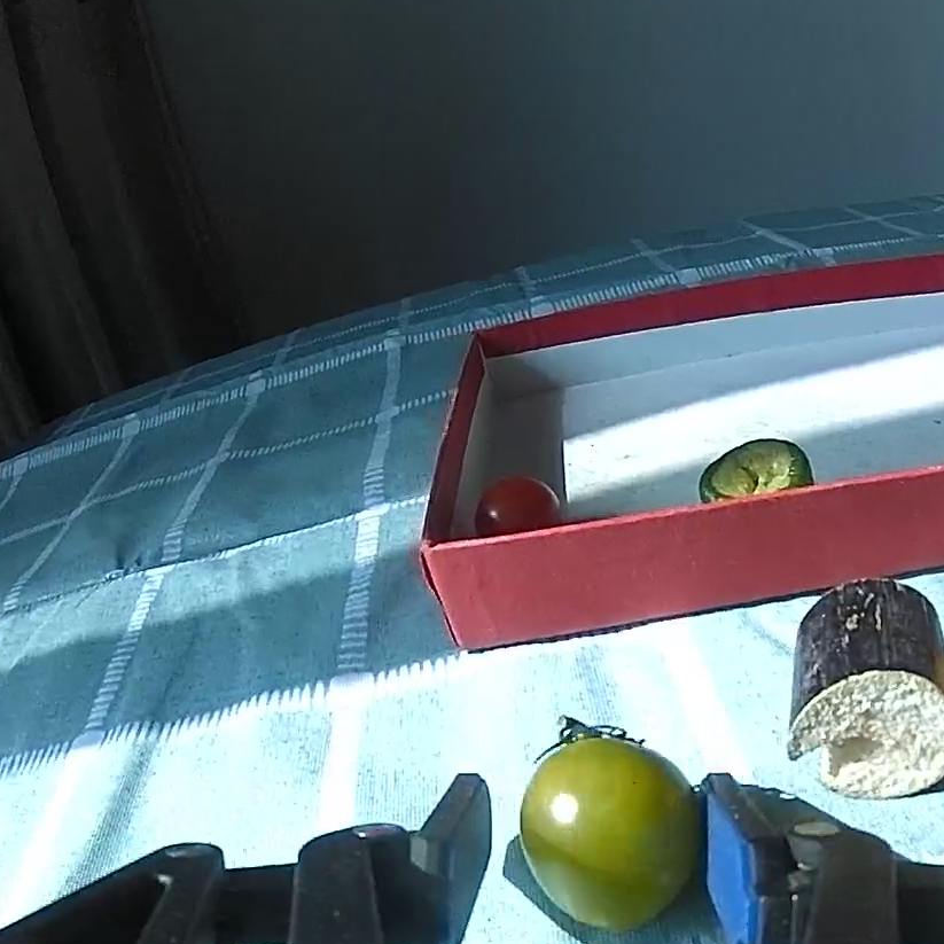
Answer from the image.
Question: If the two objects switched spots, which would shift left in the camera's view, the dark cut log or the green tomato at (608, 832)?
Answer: the dark cut log

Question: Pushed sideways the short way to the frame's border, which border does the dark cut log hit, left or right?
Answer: right

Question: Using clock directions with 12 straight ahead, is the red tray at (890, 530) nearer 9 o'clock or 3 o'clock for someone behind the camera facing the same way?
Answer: 3 o'clock

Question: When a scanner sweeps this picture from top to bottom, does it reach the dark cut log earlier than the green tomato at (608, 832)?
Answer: yes

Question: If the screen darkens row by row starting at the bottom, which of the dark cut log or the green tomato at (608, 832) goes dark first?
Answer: the green tomato

